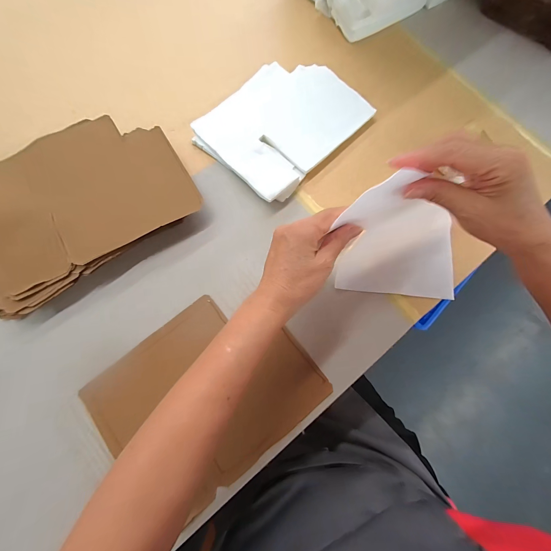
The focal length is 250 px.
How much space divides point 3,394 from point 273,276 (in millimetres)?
373

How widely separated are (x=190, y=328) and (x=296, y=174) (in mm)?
263

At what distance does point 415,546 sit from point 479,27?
77.6 centimetres

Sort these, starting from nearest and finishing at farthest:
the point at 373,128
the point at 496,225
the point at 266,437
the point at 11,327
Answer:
the point at 496,225 → the point at 266,437 → the point at 11,327 → the point at 373,128

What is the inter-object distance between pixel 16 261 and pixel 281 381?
0.350 meters

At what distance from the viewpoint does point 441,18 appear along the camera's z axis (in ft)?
1.579

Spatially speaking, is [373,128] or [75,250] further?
[373,128]

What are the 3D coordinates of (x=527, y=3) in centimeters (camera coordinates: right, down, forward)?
(42.5, -45.9, 42.8)

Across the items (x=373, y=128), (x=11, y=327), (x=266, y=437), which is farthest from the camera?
(x=373, y=128)

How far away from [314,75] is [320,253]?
342 millimetres

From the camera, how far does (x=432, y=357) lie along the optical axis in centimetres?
106.6

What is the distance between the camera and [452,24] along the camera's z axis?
1.573 ft

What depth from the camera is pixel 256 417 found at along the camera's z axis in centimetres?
30.1

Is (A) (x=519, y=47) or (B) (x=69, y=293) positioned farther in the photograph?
(A) (x=519, y=47)

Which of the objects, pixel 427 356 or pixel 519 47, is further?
pixel 427 356

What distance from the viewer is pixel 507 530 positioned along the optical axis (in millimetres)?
216

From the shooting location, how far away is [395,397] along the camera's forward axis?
108.2 cm

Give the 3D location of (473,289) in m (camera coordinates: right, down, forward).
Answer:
(0.851, 0.061, 1.091)

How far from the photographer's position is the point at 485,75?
481mm

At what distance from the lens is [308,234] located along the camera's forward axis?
0.237 meters

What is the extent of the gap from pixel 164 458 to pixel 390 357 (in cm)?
114.2

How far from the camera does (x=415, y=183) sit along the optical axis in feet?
0.757

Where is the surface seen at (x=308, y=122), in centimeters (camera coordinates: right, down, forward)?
(5.1, -24.1, 40.1)
